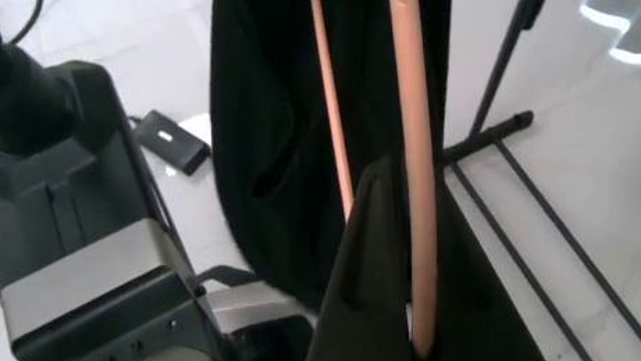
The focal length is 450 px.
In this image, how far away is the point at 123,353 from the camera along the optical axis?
0.41 m

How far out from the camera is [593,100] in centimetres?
123.8

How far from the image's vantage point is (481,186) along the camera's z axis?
116.9 cm

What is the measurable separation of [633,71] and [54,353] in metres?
1.52

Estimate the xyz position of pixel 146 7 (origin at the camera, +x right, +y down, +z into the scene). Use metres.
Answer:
(-0.570, -0.574, 1.535)

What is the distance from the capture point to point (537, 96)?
1265mm

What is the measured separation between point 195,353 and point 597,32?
1.48 metres

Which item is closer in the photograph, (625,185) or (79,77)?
(79,77)

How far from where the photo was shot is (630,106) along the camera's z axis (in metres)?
1.21

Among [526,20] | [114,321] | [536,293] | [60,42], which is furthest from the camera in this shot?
[60,42]

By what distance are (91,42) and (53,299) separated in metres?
1.33

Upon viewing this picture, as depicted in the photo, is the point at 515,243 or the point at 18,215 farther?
the point at 515,243

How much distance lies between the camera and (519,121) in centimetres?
119.9

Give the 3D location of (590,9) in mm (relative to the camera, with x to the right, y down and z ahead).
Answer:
(872, -556, 1369)

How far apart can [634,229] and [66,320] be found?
1217 millimetres

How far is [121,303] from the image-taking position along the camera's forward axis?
0.41 metres

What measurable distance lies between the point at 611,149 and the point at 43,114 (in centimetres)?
128.5

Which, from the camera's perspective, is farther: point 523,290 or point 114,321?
point 523,290

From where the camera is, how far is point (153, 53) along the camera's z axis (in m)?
1.45

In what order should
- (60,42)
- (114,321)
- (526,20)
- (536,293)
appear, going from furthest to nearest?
1. (60,42)
2. (536,293)
3. (526,20)
4. (114,321)

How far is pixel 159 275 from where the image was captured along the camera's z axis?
411 millimetres

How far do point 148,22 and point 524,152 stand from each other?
4.073 feet

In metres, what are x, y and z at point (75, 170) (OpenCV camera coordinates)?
(-0.240, -0.011, 0.464)
